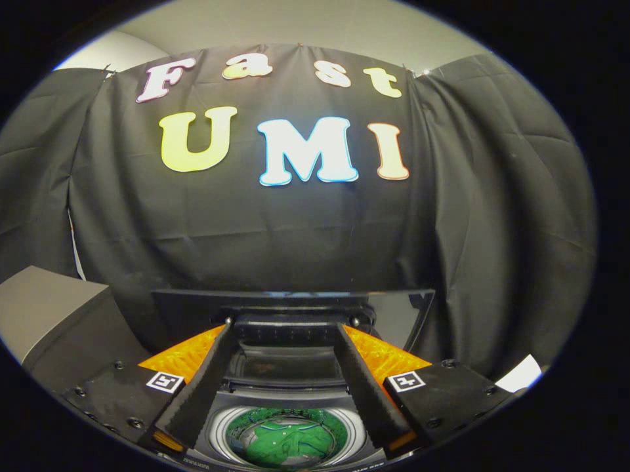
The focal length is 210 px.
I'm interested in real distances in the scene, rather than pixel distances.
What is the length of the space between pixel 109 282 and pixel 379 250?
1184mm

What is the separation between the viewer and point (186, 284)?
733mm

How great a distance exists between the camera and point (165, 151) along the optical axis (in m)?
0.632

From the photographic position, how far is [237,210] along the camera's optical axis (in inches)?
28.99

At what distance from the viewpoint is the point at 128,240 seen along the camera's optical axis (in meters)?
0.630

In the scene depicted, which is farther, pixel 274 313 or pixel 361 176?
pixel 361 176

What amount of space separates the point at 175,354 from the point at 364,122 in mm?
948

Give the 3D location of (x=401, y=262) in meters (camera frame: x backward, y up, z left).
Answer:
(-0.888, -0.129, -0.382)

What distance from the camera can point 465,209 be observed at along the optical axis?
66.0 cm

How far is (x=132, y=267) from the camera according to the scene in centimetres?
65.0

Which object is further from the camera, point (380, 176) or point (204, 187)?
point (380, 176)

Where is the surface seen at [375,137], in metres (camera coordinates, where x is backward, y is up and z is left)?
(-0.764, 0.457, -0.257)

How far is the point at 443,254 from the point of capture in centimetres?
69.3

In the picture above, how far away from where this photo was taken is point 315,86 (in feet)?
2.298

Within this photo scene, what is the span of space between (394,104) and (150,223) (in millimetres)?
1211

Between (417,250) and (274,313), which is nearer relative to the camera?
(274,313)

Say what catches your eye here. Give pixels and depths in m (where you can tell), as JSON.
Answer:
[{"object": "washing machine", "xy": [282, 400]}, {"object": "green clothes", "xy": [286, 441]}, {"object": "raised lid", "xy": [292, 307], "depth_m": 0.198}]

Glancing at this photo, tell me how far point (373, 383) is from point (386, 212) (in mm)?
811
